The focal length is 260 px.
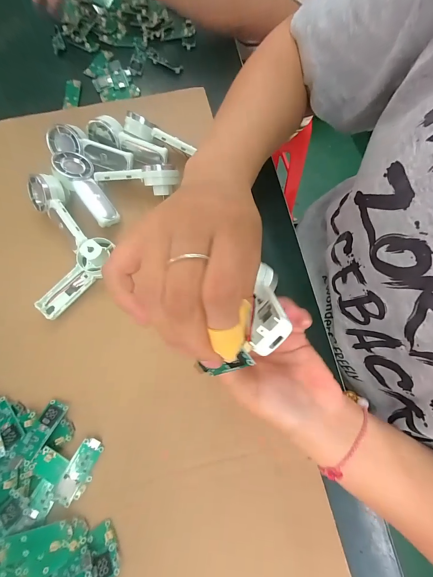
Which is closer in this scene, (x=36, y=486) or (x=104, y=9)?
(x=36, y=486)

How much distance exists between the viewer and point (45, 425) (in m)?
0.224

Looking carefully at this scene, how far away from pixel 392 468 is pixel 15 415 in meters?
0.300

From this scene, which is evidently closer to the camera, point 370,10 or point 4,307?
point 370,10

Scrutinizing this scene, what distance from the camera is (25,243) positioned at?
0.333 metres

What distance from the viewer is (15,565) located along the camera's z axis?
0.641 feet

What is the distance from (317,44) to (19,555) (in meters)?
0.461

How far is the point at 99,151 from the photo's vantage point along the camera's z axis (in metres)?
0.298

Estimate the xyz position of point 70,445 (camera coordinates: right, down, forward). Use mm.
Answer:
(-126, 135, 228)

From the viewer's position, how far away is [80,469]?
219 mm

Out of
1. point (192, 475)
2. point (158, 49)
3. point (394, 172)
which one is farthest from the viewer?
point (158, 49)

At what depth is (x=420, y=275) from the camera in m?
0.170

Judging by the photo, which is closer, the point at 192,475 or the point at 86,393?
the point at 86,393

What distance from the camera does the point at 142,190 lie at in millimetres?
303

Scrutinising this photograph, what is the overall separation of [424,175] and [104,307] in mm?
278

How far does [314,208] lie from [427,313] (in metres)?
0.233

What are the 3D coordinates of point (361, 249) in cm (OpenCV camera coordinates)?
(11.5, -3.1, 20.9)

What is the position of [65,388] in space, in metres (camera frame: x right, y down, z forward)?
(-0.139, 0.092, 0.243)

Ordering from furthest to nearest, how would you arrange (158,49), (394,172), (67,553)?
(158,49) → (67,553) → (394,172)

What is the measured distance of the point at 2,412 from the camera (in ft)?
0.757

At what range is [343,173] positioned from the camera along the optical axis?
1201 millimetres

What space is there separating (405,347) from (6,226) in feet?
1.443

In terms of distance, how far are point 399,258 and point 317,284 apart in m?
0.141
